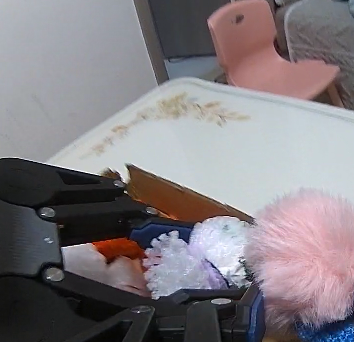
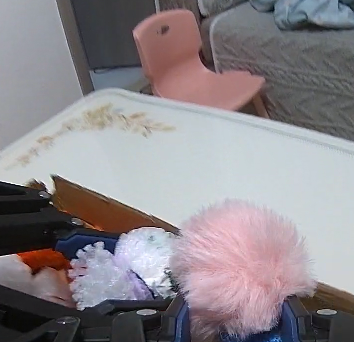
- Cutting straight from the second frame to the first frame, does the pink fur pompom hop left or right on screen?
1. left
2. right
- 2. right
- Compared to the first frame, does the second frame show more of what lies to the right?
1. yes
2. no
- 1. yes
